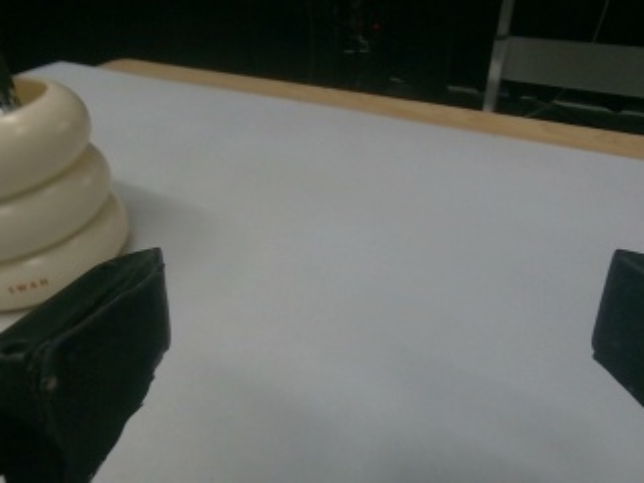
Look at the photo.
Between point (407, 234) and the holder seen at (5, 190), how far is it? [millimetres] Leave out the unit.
211
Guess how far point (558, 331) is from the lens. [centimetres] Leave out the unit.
20.8
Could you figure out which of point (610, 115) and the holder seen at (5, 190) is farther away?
point (610, 115)
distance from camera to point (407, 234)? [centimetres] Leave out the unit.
27.4
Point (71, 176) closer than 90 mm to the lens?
No.
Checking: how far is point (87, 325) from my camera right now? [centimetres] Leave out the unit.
6.3
